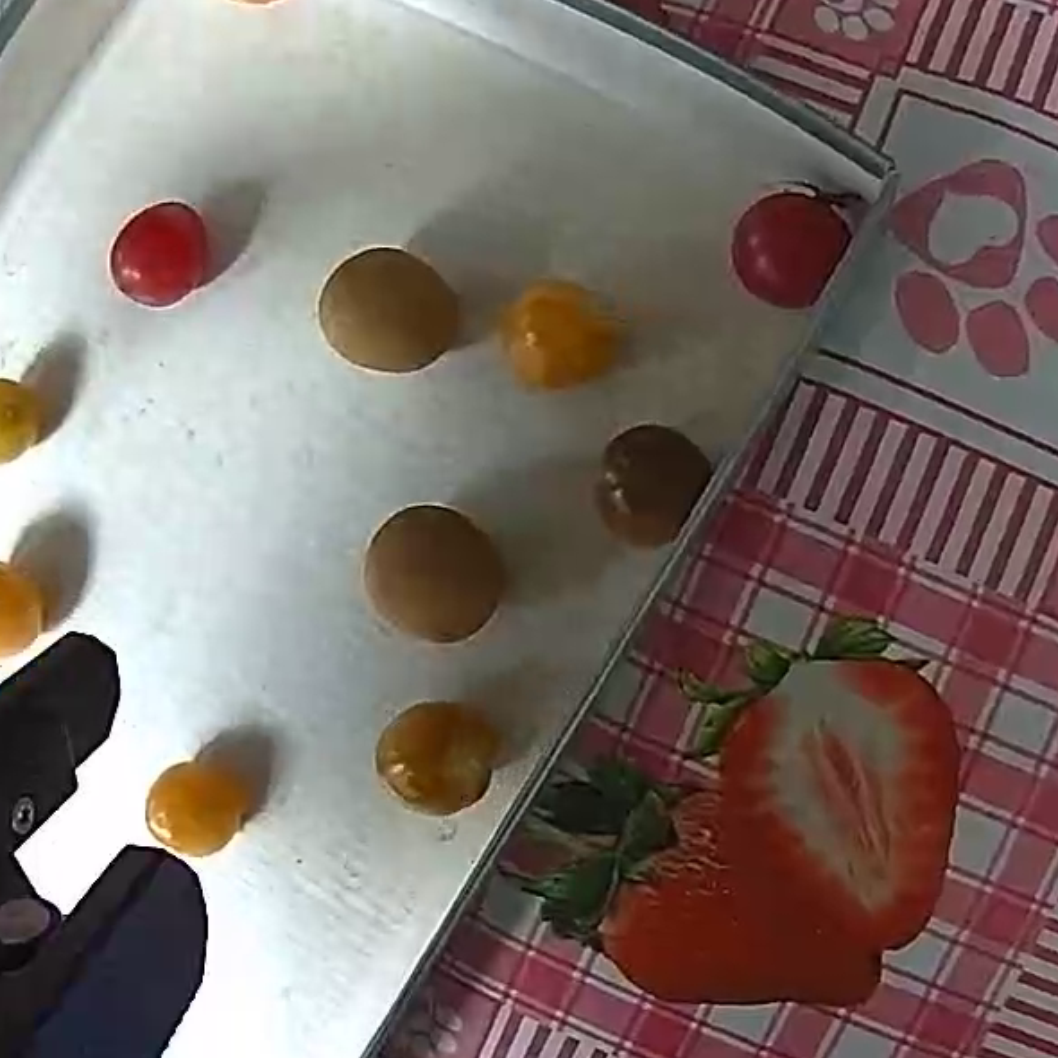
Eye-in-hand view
To grasp the red cherry tomato seen at x=795, y=237, the gripper must open about twenty-one millimetres.
The distance separating the red cherry tomato seen at x=795, y=237 and the tray seen at x=436, y=99 is roughly ninety millimetres.
